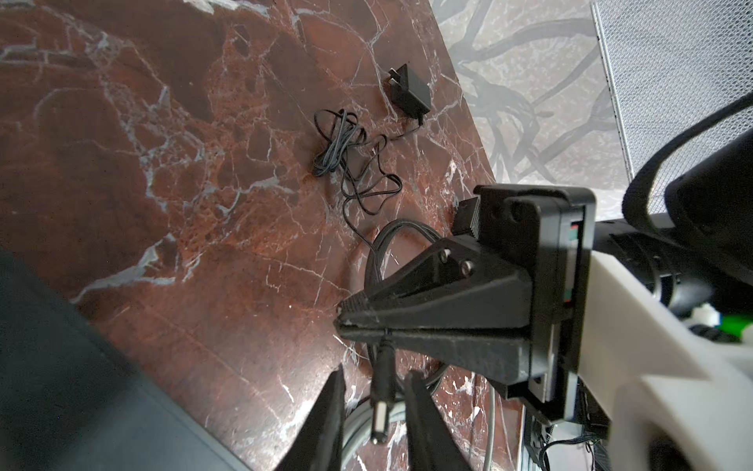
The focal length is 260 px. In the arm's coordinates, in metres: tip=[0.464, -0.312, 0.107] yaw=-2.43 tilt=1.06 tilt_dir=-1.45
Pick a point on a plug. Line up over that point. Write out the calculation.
Plug: pixel (381, 401)
Where the gripper would land: (372, 387)
Error right in the picture ≈ -0.003 m
Error up in the picture ≈ -0.003 m
Picture right, in the arm's axes = (cos(yaw), sin(yaw)) = (cos(-2.43), sin(-2.43)) = (-0.757, -0.653)
Picture up, in the arm's axes = (-sin(yaw), cos(yaw)) = (0.653, -0.757)
Move = error right · picture right + error up · picture up = -0.003 · (-0.757, -0.653) + (-0.003) · (0.653, -0.757) = (0.000, 0.004) m
Goal = tip + move = (0.464, -0.312) + (0.000, 0.004) = (0.464, -0.308) m
Length of the move = √(0.000² + 0.004²) = 0.004 m
Lined up to begin with (within 0.02 m)? 0.004 < 0.02, so yes
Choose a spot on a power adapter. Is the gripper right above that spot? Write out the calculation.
Power adapter: pixel (408, 91)
Where the gripper would land: (372, 387)
Error right in the picture ≈ 0.118 m
Error up in the picture ≈ 0.260 m
Picture right, in the arm's axes = (cos(yaw), sin(yaw)) = (cos(-2.43), sin(-2.43)) = (-0.757, -0.653)
Picture up, in the arm's axes = (-sin(yaw), cos(yaw)) = (0.653, -0.757)
Move = error right · picture right + error up · picture up = 0.118 · (-0.757, -0.653) + 0.260 · (0.653, -0.757) = (0.080, -0.274) m
Goal = tip + move = (0.464, -0.312) + (0.080, -0.274) = (0.544, -0.586) m
Length of the move = √(0.080² + (-0.274)²) = 0.285 m
Lined up (within 0.02 m)? 0.285 ≥ 0.02, so no
